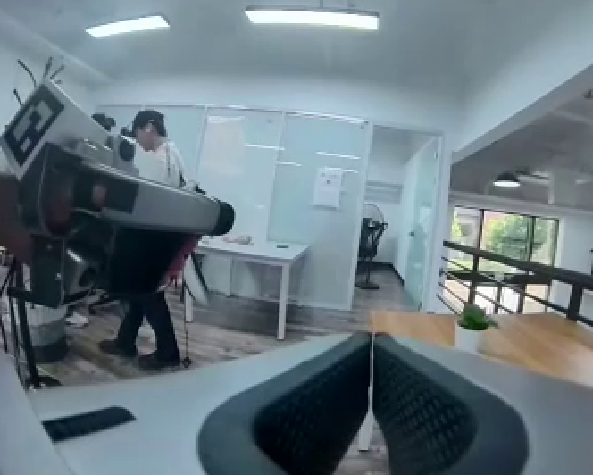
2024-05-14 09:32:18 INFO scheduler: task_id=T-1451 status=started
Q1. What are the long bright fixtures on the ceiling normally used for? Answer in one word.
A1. Lighting

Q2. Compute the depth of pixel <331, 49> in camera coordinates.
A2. 2.93m

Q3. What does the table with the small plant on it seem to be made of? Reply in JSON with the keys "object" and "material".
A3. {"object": "table", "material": "wood"}

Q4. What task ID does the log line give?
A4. The task ID is T-1451.

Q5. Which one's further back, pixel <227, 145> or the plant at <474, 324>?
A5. pixel <227, 145>

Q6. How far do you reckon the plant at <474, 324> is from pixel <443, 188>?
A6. 2.66m

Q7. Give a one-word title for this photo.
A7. Workspace

